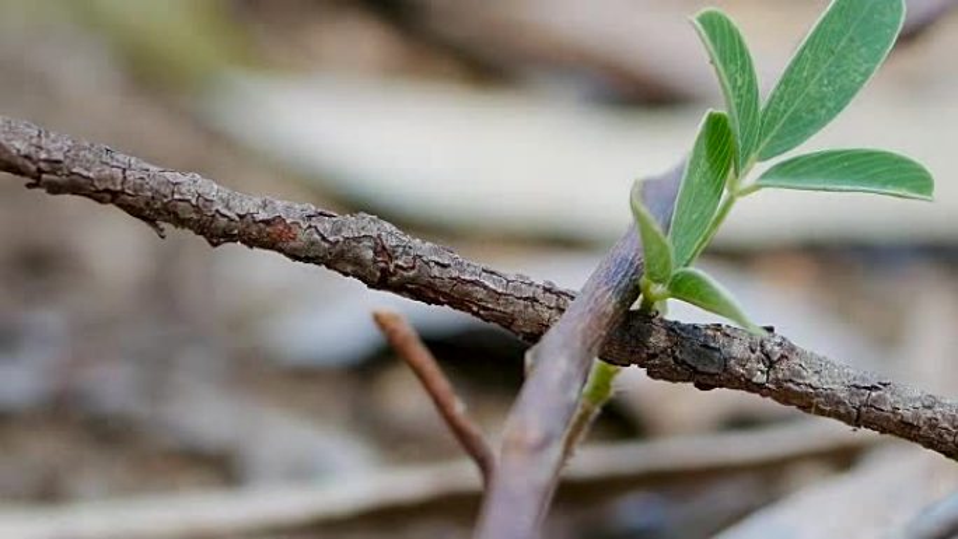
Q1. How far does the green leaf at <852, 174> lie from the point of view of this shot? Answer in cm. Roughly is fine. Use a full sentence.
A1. Relative to the camera, the green leaf at <852, 174> sits at a depth of 24 cm.

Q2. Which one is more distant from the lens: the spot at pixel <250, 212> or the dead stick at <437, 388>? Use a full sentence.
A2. Between the dead stick at <437, 388> and the spot at pixel <250, 212>, the one that lies farther from the camera is the dead stick at <437, 388>.

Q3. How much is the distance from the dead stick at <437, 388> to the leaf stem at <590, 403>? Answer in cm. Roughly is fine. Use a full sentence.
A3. Between the dead stick at <437, 388> and the leaf stem at <590, 403>, the distance is 3 cm.

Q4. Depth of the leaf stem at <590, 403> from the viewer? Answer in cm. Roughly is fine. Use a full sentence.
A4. The distance from the camera to the leaf stem at <590, 403> is 27 cm.

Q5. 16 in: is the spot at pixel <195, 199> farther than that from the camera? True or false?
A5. False.

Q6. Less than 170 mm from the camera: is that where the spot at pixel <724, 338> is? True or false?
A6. False.

